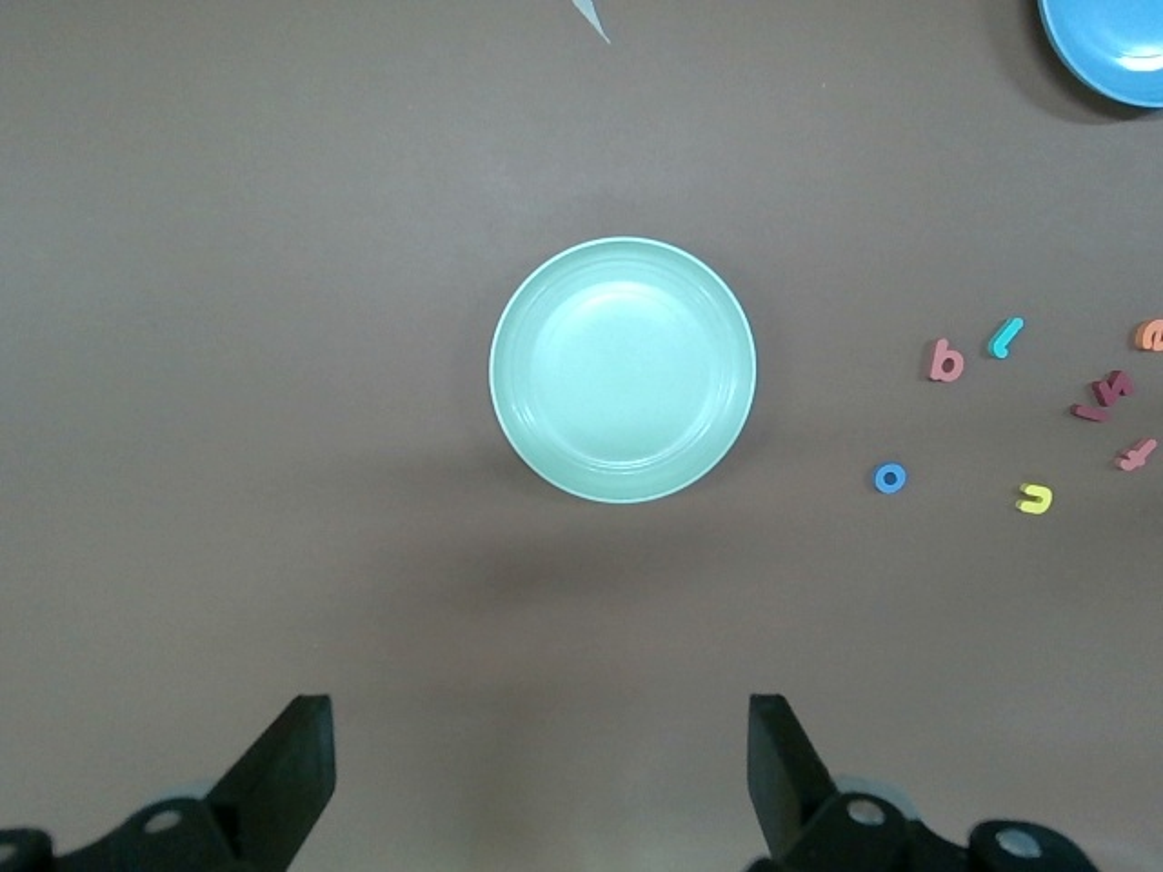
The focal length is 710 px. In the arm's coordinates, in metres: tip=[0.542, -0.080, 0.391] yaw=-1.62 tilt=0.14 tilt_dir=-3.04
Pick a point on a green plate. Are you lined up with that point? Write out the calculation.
Green plate: at (624, 349)
Going straight down, the gripper lands at: (561, 410)
Gap right in the picture: about 0.049 m
Gap up in the picture: about 0.045 m
Picture right, in the arm's axes = (cos(yaw), sin(yaw)) = (cos(-1.62), sin(-1.62)) = (-0.049, -0.999)
Picture up, in the arm's axes = (-sin(yaw), cos(yaw)) = (0.999, -0.049)
Move = gap right * picture right + gap up * picture up = 0.049 * (-0.049, -0.999) + 0.045 * (0.999, -0.049) = (0.043, -0.051) m
Goal = tip + move = (0.542, -0.080) + (0.043, -0.051) = (0.585, -0.131) m
Distance to move = sqrt(0.043^2 + (-0.051)^2) = 0.067 m
Lined up (within 0.02 m)? 0.067 >= 0.02, so no
